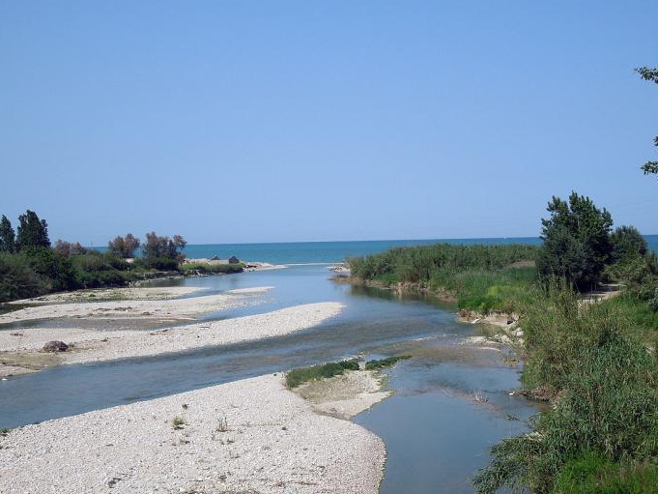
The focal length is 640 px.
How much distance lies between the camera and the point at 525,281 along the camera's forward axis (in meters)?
44.3

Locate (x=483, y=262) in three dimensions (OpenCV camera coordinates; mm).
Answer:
(14085, 1431, 58745)

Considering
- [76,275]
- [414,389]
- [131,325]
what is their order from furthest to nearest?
[76,275] > [131,325] > [414,389]

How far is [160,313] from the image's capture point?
4450 cm

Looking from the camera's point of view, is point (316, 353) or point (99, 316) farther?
point (99, 316)

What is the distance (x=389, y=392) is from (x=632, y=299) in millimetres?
13681

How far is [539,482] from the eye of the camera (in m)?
10.4

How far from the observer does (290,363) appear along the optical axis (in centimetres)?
2609

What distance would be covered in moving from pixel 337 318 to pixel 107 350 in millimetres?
15617

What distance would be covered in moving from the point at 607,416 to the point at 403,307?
36.4 metres

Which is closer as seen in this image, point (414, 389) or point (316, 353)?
point (414, 389)

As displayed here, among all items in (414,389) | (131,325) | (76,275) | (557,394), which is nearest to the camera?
(557,394)

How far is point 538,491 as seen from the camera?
10.5 metres

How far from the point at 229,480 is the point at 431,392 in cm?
1006

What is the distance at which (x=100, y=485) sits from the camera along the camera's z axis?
38.4 feet

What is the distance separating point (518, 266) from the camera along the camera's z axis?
56.0 meters

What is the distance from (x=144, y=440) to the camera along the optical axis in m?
14.7

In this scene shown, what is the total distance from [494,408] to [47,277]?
5792 cm

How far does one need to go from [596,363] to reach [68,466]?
10.7 m

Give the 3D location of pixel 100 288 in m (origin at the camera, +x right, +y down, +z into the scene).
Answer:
(-26.02, 4.75, 72.21)

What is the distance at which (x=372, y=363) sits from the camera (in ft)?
82.5

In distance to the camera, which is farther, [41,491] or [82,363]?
[82,363]

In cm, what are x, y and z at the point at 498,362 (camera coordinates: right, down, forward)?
(668, 456, 2540)
